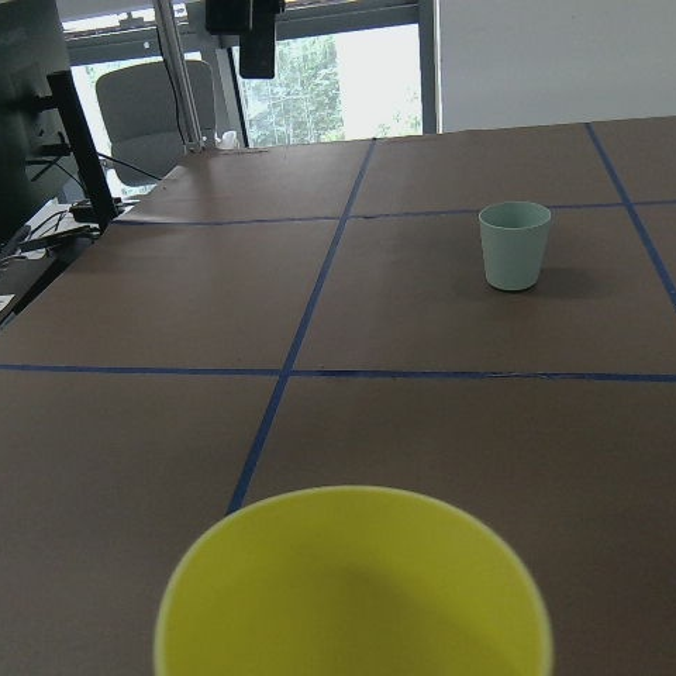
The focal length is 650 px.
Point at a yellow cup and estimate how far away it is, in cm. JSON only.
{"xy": [334, 556], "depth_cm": 16.8}
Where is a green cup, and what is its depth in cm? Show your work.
Location: (513, 226)
Edge pixels: (514, 202), (514, 290)
Size in pixels = 290 - 202 = 88 px
Physical size ≈ 10.4 cm
Depth = focal length · physical size / size in pixels = 650 · 10.4 / 88 = 76.8 cm
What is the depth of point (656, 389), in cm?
58.4
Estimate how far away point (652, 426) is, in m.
0.548
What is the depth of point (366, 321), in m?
0.743
